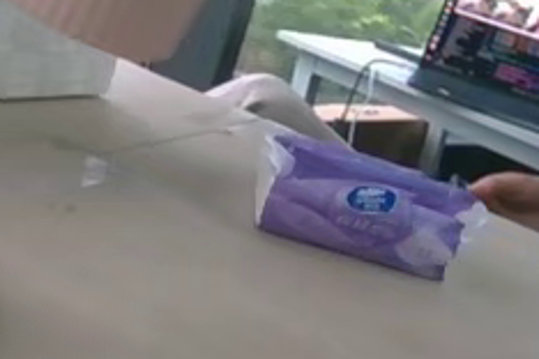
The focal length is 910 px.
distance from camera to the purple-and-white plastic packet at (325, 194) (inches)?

21.5 inches

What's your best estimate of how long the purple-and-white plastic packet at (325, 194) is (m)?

0.126 metres

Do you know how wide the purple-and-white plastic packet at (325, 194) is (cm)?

6.3 centimetres

